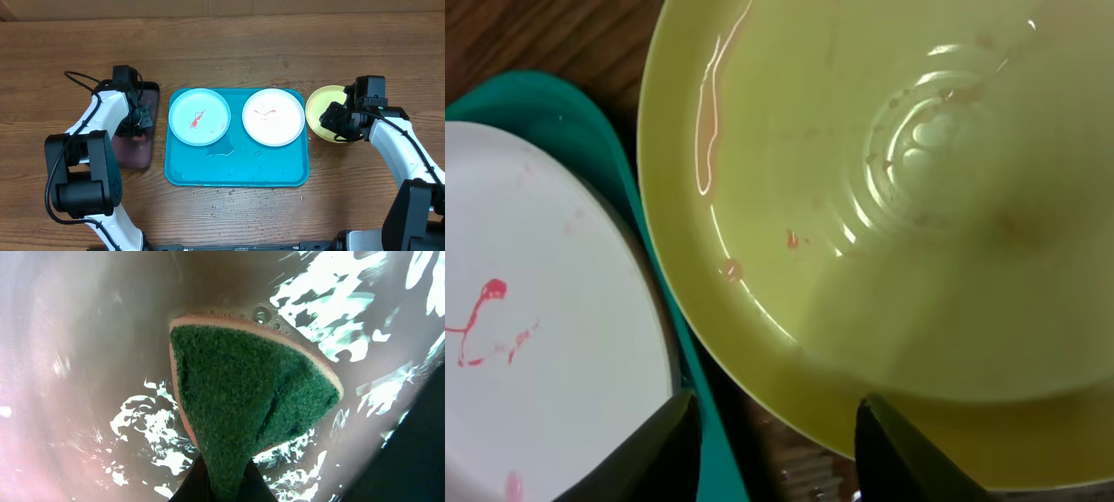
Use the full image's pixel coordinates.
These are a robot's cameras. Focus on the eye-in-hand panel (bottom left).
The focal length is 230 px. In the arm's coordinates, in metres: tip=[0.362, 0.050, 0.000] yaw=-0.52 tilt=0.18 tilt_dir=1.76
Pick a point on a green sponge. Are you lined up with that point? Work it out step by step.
Green sponge: pixel (243, 396)
Going straight down, the gripper lands at: (220, 457)
Offset right in the picture ~ 0.009 m
Offset up in the picture ~ 0.031 m
Picture right, in the arm's axes = (cos(yaw), sin(yaw)) = (cos(-0.52), sin(-0.52)) = (0.868, -0.497)
Picture up, in the arm's axes = (-sin(yaw), cos(yaw)) = (0.497, 0.868)
Move = offset right * picture right + offset up * picture up = 0.009 * (0.868, -0.497) + 0.031 * (0.497, 0.868) = (0.023, 0.022) m
Target = tip + move = (0.362, 0.050) + (0.023, 0.022) = (0.385, 0.072) m
Distance to move = sqrt(0.023**2 + 0.022**2) = 0.032 m
Lined up (within 0.02 m)? 0.032 >= 0.02, so no
